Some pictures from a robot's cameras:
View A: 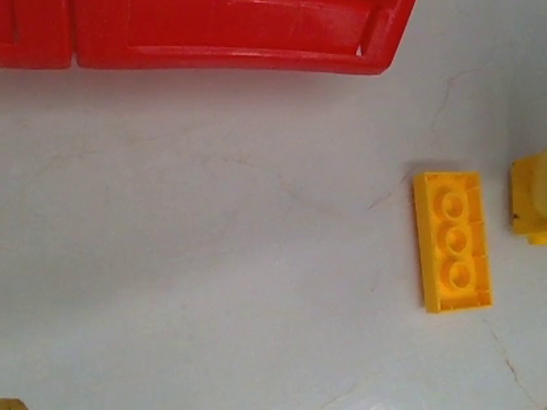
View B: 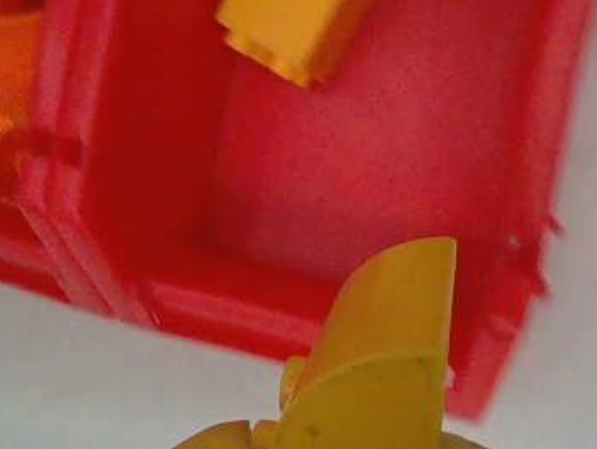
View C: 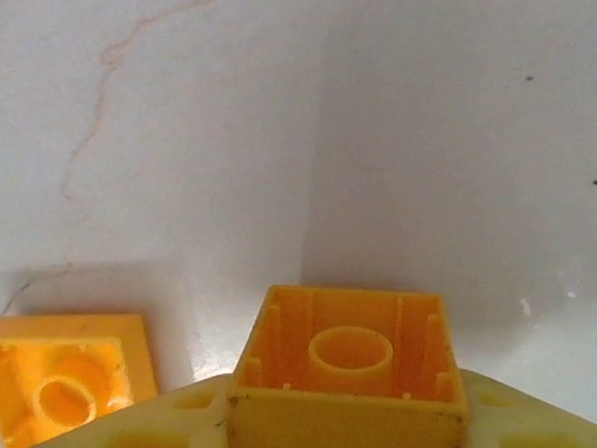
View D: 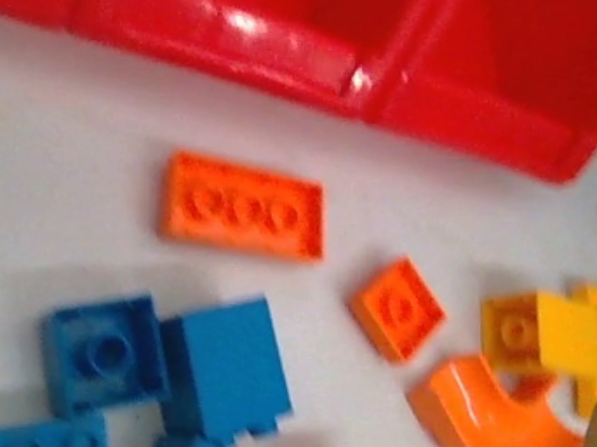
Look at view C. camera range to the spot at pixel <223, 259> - 111 mm
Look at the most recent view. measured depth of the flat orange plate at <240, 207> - 257 mm
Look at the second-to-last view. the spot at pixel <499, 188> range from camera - 97 mm
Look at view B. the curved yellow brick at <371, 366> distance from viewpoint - 70 mm
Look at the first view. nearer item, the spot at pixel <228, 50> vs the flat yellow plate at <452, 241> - the spot at pixel <228, 50>
